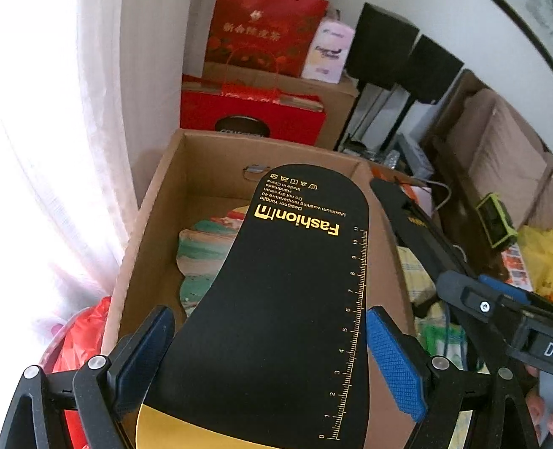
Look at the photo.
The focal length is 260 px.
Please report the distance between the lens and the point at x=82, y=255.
around 28.3 cm
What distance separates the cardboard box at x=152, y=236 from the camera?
around 21.4 cm
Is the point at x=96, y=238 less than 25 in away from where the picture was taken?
yes
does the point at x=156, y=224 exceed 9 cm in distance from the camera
yes
